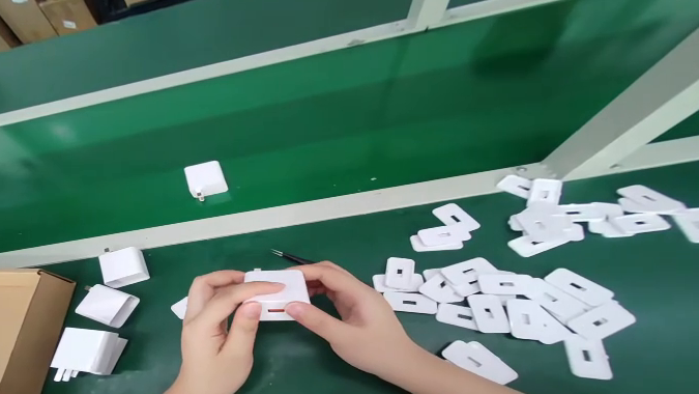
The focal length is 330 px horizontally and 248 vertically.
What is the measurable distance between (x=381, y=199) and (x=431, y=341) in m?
0.222

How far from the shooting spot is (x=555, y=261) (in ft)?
1.362

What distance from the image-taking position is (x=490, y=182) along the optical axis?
1.610 ft

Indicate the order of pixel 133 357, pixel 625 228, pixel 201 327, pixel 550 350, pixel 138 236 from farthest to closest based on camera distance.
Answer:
pixel 625 228 > pixel 138 236 > pixel 550 350 > pixel 133 357 > pixel 201 327

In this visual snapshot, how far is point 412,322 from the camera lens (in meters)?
0.344

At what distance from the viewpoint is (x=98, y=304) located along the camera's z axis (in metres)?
0.276

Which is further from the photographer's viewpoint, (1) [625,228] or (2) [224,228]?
(1) [625,228]

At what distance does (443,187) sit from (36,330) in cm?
51.9

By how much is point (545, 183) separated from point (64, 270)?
0.594 metres

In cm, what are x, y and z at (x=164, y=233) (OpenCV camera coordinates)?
(-23.2, 5.1, 39.0)

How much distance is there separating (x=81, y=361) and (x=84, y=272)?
0.550 feet

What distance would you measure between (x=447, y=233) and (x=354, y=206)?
0.352 feet

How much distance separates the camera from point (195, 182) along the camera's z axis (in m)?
0.431

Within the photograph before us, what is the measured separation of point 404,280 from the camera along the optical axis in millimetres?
376

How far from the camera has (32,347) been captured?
0.215 metres

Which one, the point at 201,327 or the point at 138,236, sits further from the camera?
the point at 138,236

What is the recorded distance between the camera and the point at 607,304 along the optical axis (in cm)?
38.7

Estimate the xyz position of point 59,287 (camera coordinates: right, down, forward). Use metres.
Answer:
(-0.319, 0.122, 0.278)

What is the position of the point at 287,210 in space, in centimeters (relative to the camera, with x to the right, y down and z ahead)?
(-7.5, 1.8, 43.8)

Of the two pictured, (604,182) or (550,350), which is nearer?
(550,350)

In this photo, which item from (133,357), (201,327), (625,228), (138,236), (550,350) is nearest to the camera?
(201,327)

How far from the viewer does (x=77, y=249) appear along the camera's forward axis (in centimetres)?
35.1

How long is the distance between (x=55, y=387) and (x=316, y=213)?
0.408m
